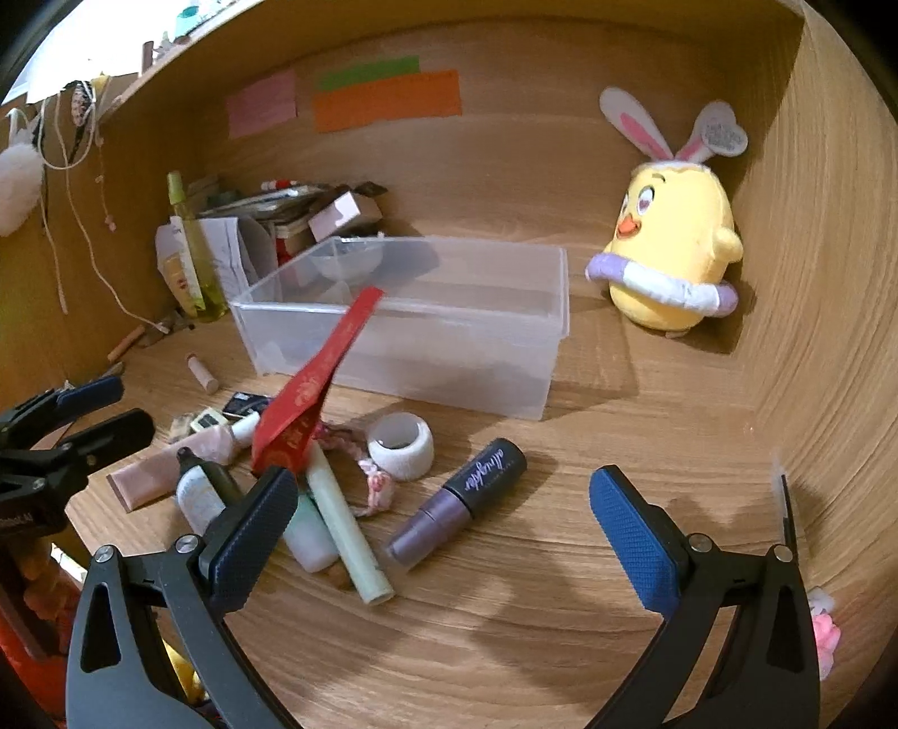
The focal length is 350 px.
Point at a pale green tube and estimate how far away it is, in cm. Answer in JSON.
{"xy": [372, 585], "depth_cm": 13.4}
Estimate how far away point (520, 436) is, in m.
0.22
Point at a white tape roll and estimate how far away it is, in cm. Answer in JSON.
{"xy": [400, 441], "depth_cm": 20.7}
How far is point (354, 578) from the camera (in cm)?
13.9
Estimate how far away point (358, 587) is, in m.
0.14
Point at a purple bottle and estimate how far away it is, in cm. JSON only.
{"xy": [488, 476], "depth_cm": 17.0}
